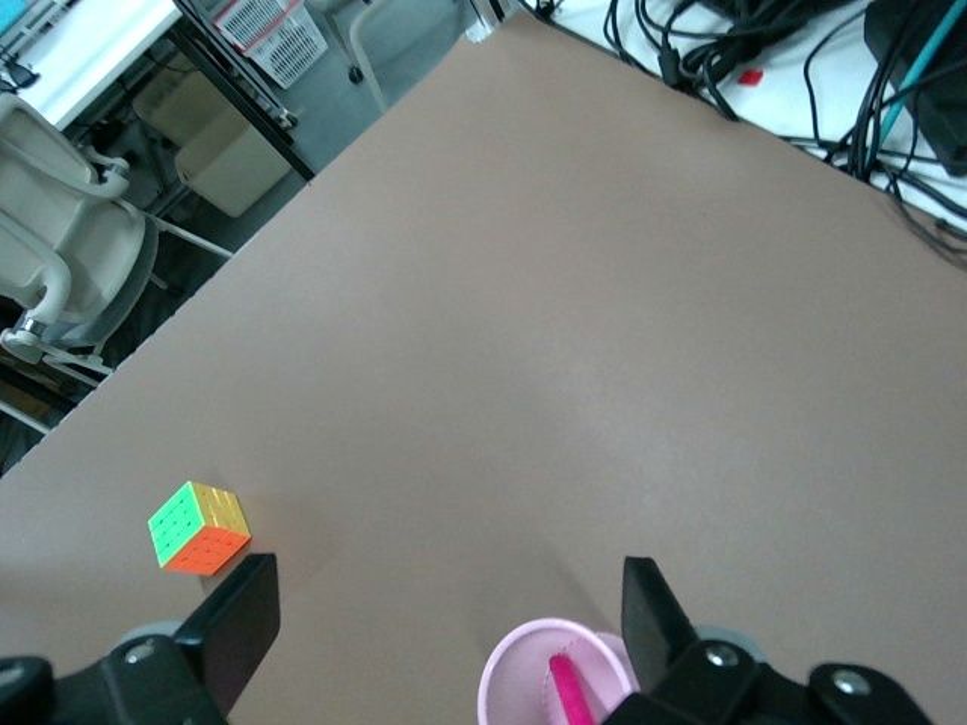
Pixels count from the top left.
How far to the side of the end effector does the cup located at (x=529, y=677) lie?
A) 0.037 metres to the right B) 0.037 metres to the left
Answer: A) 0.037 metres to the right
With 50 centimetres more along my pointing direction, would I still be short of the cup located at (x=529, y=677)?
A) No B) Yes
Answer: A) No
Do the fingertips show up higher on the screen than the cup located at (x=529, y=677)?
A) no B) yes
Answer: B) yes
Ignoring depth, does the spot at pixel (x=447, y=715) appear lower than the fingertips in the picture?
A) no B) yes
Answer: B) yes
